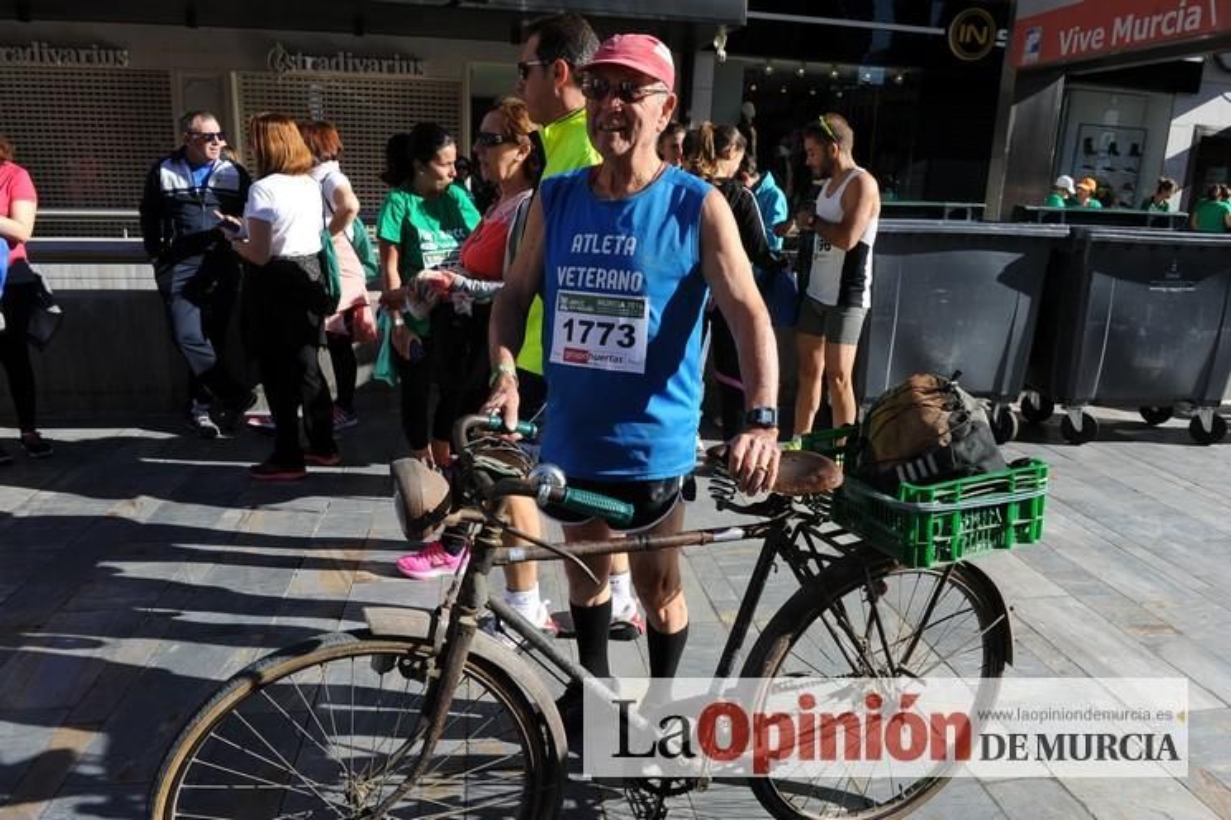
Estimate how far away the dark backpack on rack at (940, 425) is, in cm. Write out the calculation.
Endpoints: (857, 463), (1005, 463)
True span ≈ 33.3 cm
Apparent span = 1005 - 857 = 148 px
Focal length ≈ 960 px
Distance from the camera = focal length · true span / apparent span = 960 · 33.3 / 148 = 216.0 cm
